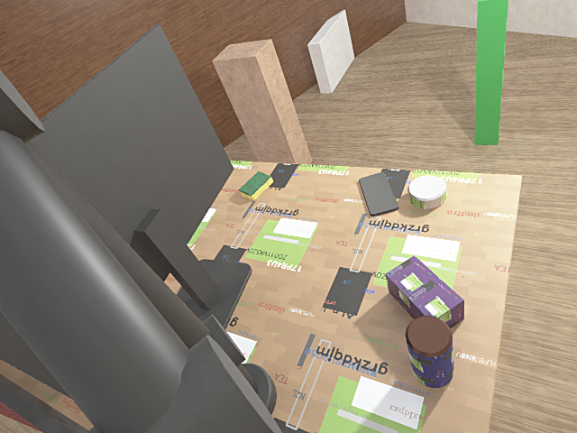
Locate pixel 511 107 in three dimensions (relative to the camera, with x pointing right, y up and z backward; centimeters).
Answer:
(140.2, 68.3, -246.1)

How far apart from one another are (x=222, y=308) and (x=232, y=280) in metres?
0.077

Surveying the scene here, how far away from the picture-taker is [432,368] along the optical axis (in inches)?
22.99

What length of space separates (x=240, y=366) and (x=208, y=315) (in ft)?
0.822

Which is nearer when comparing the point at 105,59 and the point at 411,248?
the point at 411,248

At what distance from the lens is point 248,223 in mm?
1061

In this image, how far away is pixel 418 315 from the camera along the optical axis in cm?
68.9

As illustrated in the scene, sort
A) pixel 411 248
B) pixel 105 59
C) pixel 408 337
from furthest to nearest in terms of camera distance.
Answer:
pixel 105 59 → pixel 411 248 → pixel 408 337

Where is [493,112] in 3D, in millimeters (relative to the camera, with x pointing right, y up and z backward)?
(1117, 567, -2132)

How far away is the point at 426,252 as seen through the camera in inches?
32.41

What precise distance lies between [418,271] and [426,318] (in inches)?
5.59

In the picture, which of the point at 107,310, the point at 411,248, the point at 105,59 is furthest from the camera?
the point at 105,59

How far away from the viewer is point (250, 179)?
1.154 meters

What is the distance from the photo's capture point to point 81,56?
7.733ft

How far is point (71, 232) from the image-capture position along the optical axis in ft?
0.767

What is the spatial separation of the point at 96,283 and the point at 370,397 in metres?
0.564

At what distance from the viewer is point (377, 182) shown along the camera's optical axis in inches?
39.55

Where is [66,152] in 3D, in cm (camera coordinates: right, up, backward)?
(-33.5, 9.7, -59.1)

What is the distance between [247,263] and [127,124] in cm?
42.0

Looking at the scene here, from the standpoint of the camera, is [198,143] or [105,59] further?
[105,59]

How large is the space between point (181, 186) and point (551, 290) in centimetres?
155.8

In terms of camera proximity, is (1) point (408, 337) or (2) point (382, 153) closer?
(1) point (408, 337)

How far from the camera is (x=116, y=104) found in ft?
2.194
